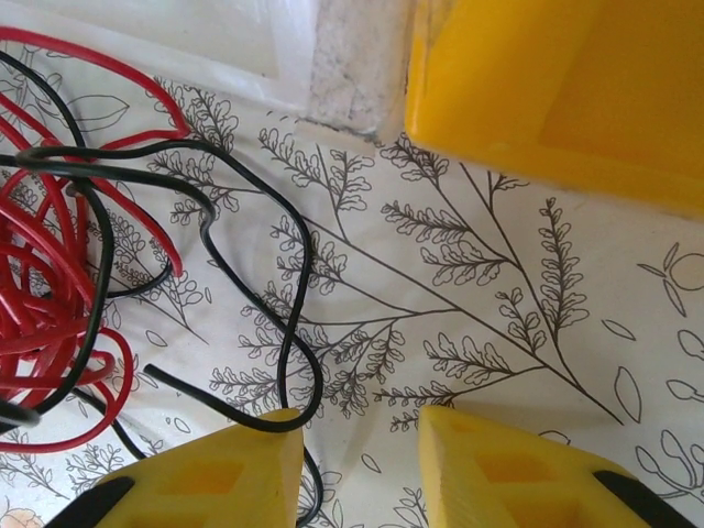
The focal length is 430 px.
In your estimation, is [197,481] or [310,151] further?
[310,151]

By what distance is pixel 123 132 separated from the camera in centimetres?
10.1

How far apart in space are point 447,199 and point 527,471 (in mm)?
50

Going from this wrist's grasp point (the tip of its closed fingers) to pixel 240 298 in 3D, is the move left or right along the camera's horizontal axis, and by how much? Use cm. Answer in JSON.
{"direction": "left", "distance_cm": 2.8}

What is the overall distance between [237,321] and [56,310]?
0.045 meters

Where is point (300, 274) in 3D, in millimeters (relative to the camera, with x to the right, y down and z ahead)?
(-12, 2, 95)

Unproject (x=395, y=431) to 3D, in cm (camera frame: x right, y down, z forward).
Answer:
(0.9, 3.8, 9.6)

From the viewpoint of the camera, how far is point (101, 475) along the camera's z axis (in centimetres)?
12.1

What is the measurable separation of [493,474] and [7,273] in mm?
117

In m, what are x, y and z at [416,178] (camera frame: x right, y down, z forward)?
(0.012, -0.017, 0.086)

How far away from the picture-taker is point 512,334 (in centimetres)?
8.6

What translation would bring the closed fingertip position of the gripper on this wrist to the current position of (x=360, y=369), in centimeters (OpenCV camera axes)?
(0.0, -1.2, 0.2)

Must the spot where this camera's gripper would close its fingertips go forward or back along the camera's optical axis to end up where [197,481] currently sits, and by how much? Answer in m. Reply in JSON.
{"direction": "back", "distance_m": 0.023}

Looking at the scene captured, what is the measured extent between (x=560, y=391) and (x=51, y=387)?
11.0cm

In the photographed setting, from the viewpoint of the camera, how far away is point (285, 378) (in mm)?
100

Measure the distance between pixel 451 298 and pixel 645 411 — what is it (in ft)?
0.140

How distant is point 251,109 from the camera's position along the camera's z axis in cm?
9.2

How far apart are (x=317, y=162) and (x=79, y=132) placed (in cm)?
6.1

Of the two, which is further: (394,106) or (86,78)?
(86,78)

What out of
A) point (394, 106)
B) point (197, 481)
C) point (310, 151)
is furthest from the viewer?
point (310, 151)

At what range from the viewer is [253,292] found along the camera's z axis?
0.325 ft

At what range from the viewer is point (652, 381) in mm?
81

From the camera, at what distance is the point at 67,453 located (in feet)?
0.403

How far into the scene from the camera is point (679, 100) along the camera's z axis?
4.0cm

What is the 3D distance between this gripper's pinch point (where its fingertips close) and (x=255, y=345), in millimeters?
31

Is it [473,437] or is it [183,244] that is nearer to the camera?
[473,437]

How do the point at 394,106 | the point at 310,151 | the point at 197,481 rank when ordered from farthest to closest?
the point at 310,151 → the point at 197,481 → the point at 394,106
